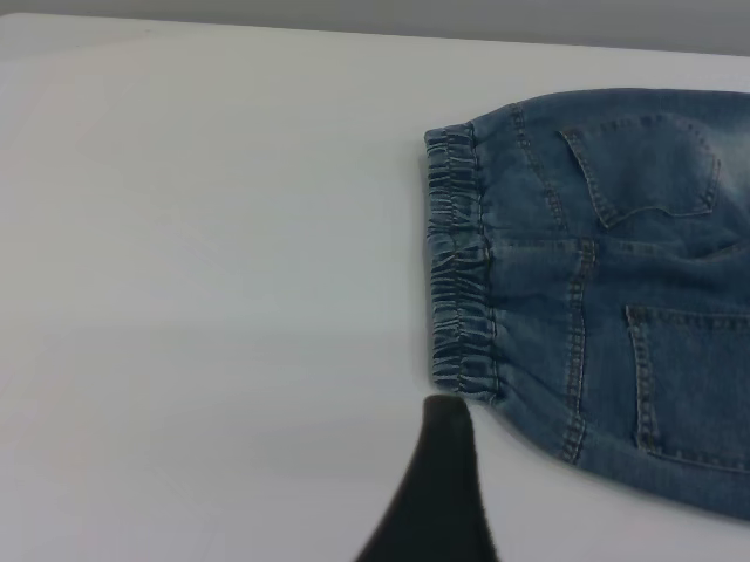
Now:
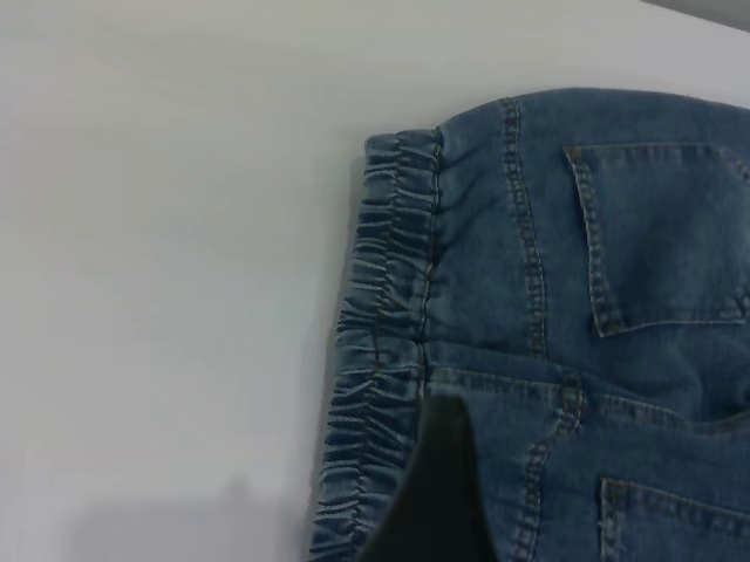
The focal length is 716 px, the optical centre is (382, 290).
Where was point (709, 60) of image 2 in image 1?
[650, 69]
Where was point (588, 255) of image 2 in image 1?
[587, 184]
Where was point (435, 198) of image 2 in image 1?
[475, 160]
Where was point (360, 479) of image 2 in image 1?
[458, 310]
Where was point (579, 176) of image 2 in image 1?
[570, 141]
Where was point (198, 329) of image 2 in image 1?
[339, 248]
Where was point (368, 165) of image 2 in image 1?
[428, 145]
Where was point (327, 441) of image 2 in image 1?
[433, 293]
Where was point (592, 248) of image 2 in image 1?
[589, 179]
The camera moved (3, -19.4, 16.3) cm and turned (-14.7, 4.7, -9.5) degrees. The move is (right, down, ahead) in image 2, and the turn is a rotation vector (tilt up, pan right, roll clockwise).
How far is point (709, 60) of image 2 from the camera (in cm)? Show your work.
In image 1: (650, 69)
Lens distortion: small
Without the rotation = (650, 69) rotated by (14.7, -4.7, 9.5) degrees = (662, -94)
Shift in y = -94 − 60 = -154 px
Pixels from centre = -94 − 290 = -384 px
Depth = (focal length × move down − pixels from centre × move ahead) / shift = (716 × (-19.4) − (-384) × 16.3) / (-154) = (-13890.4 − (-6259.2)) / (-154) = -7631.2 / (-154) = 49.6 cm
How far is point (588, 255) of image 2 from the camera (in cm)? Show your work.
In image 1: (587, 184)
Lens distortion: small
Without the rotation = (587, 184) rotated by (14.7, -4.7, 9.5) degrees = (567, 23)
Shift in y = 23 − 255 = -232 px
Pixels from centre = 23 − 290 = -267 px
Depth = (focal length × move down − pixels from centre × move ahead) / shift = (716 × (-19.4) − (-267) × 16.3) / (-232) = (-13890.4 − (-4352.1)) / (-232) = -9538.3 / (-232) = 41.1 cm
